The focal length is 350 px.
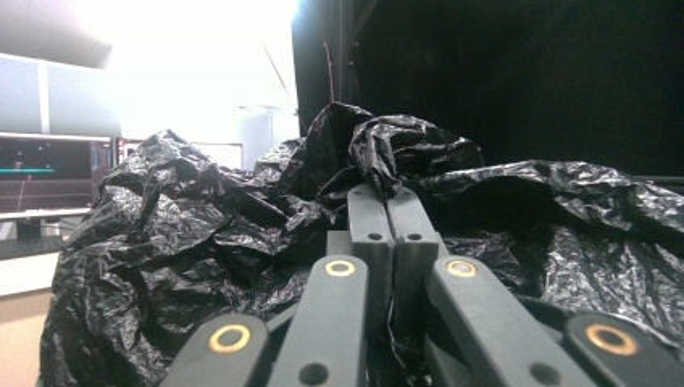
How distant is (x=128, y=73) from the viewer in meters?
1.959

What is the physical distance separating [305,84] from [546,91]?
92.0cm

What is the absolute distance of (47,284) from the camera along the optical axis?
1148 mm

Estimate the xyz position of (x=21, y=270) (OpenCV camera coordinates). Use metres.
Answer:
(-1.067, 0.254, 1.155)

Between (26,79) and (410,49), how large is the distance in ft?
5.819

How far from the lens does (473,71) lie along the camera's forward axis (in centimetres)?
117.5

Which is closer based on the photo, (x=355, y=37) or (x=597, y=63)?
(x=597, y=63)

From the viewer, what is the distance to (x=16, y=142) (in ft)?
4.506

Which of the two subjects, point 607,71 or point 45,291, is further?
point 45,291

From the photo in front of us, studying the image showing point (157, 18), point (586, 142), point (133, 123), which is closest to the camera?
point (586, 142)

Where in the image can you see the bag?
(202, 224)

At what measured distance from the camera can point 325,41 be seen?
5.037 feet

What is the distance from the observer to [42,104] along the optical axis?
1686 millimetres

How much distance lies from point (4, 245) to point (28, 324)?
0.441m

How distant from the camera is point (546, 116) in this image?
1.039 meters

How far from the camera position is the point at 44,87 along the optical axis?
1.681 m

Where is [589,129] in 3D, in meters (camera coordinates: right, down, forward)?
(0.683, -0.177, 0.962)

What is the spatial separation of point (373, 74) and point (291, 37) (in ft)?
1.273
